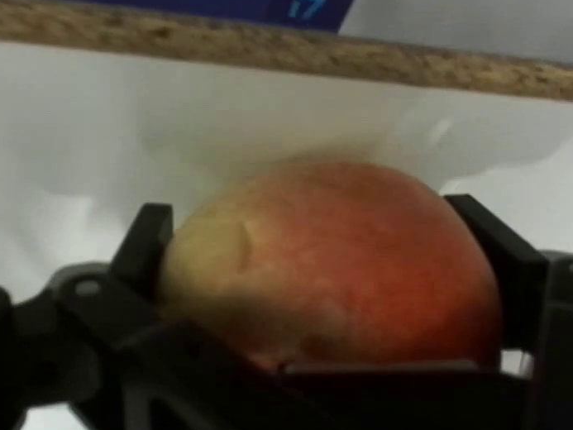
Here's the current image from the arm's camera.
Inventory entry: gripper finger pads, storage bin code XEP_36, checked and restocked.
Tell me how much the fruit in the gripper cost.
I can't tell the fruit's price from this photo.
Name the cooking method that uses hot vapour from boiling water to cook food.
Steaming
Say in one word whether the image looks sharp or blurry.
Blurry
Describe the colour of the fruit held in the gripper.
The fruit is mostly red-orange with a yellowish patch on its left side.
Q: distance between the peach seen at (350, 266) and the point at (82, 117) (m)? Tell me briefly.
I'd say 0.069m.
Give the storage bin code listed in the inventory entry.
XEP_36
